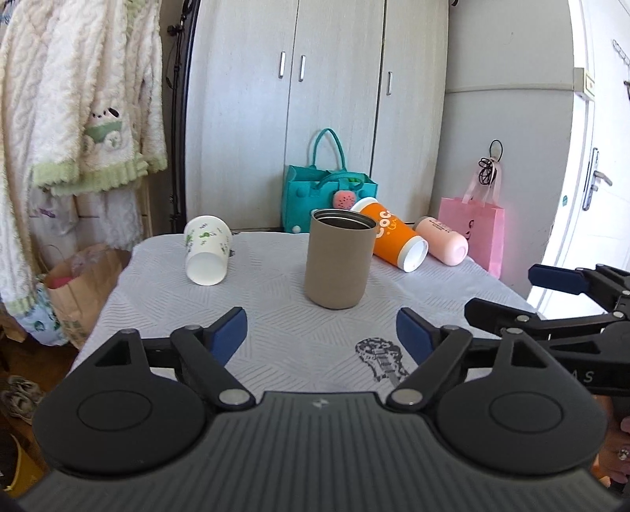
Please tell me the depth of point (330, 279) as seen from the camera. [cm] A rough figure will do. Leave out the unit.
33

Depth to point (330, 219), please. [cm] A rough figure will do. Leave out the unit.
34

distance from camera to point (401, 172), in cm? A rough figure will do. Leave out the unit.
121

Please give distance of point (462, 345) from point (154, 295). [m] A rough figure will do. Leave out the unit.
0.34

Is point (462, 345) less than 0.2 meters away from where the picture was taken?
Yep.

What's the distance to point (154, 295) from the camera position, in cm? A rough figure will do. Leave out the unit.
32

